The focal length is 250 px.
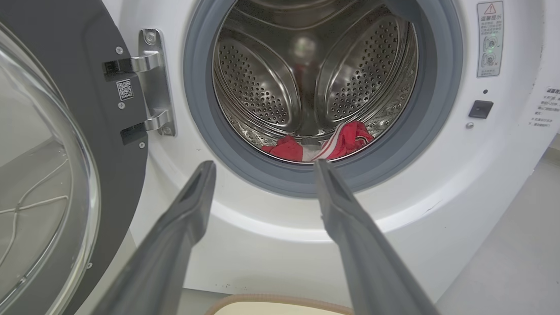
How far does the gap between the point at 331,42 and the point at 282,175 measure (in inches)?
16.50

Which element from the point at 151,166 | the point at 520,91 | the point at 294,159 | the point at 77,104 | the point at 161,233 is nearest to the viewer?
the point at 161,233

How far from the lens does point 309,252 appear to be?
0.449 m

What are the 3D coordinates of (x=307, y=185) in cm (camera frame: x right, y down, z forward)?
(4.3, 4.5, 39.8)

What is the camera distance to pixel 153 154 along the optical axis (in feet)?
1.204

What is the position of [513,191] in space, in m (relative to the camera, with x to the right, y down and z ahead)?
(0.330, 0.049, 0.355)

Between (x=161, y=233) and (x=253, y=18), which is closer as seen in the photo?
(x=161, y=233)

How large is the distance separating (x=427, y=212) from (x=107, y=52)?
0.459 meters

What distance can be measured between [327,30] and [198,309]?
720 millimetres

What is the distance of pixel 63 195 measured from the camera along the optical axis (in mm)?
234

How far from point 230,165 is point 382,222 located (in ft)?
0.873

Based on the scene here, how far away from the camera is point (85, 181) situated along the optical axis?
0.187 meters

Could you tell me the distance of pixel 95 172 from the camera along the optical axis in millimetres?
177

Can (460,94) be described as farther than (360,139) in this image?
No

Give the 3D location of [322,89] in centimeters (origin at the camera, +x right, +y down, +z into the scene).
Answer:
(11.9, -19.3, 70.7)

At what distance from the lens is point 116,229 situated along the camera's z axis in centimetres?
30.4

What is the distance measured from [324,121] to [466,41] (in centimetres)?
48.8

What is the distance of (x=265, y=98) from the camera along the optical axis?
0.727 metres

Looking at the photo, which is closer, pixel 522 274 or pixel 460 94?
pixel 460 94

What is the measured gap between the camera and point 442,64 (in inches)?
11.43

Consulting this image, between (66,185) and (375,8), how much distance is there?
2.277ft

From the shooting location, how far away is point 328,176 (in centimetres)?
9.7

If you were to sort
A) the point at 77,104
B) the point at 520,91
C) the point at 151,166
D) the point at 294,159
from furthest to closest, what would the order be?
the point at 294,159 > the point at 151,166 > the point at 520,91 > the point at 77,104
